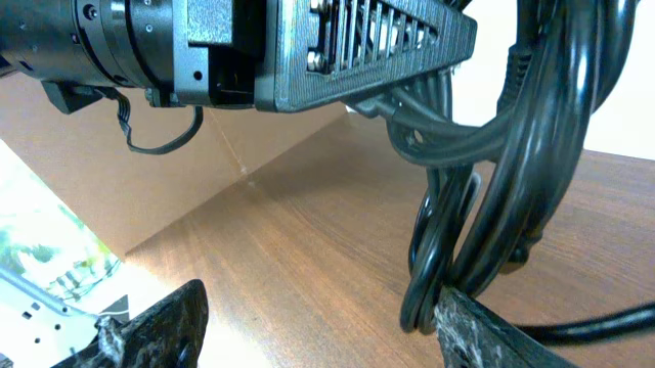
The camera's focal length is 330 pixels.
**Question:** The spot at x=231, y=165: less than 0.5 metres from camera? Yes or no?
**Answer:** no

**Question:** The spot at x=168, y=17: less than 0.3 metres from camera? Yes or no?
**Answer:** yes

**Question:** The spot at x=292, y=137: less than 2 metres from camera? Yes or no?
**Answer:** yes

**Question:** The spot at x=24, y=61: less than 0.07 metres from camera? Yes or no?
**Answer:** no

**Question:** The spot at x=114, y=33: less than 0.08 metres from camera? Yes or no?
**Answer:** no

